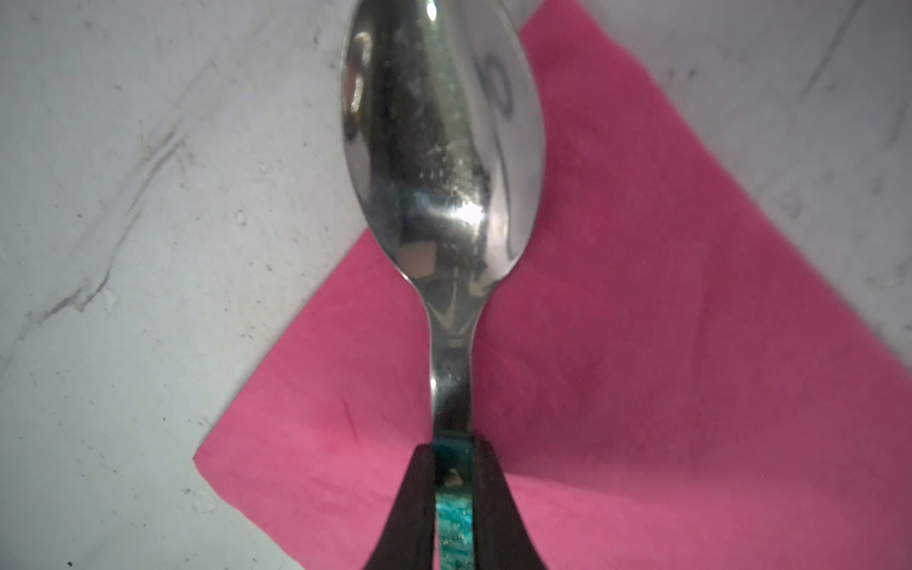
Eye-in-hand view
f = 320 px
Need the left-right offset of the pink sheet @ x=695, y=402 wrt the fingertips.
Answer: 62 mm right, more or less.
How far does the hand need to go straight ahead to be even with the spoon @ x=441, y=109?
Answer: Roughly 11 mm ahead of the tips.
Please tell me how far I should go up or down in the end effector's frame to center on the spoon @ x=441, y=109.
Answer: Shift 86 mm up.
